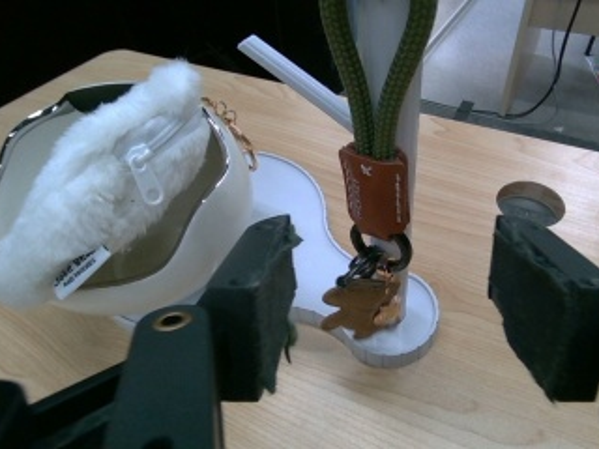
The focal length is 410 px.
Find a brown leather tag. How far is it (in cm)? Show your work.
Location: (373, 191)
Opposite edges: (347, 193), (407, 190)
Span in pixels = sqrt((407 - 347)^2 + (193 - 190)^2) = 60 px
True span ≈ 2.1 cm
Depth = focal length * true span / span in pixels = 410 * 2.1 / 60 = 14.3 cm
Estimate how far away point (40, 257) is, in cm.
14.5
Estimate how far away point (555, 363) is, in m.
0.072
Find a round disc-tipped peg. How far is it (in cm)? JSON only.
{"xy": [412, 324], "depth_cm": 23.1}
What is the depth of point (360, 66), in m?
0.118
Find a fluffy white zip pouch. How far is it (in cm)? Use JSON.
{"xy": [85, 201], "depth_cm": 15.0}
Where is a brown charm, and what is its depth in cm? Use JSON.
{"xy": [362, 304], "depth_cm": 19.2}
